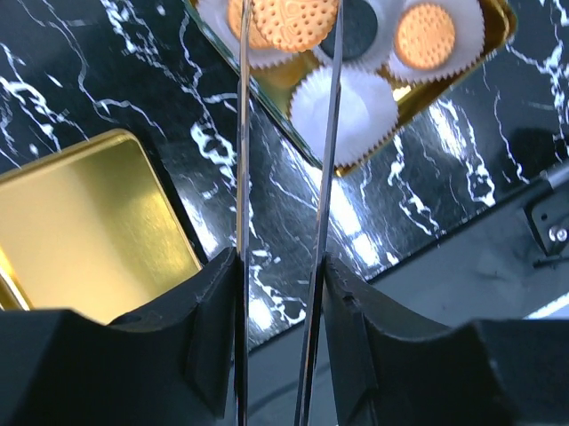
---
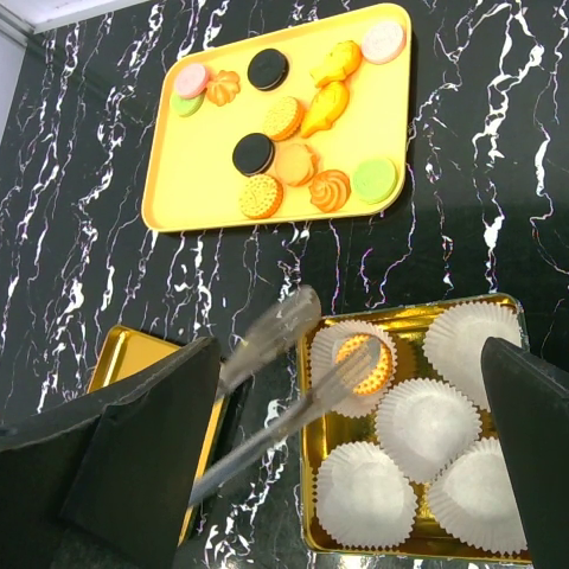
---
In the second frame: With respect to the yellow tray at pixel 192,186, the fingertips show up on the right side of the frame.
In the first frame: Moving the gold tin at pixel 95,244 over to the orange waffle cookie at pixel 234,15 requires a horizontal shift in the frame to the right.
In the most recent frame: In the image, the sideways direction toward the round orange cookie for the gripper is left.
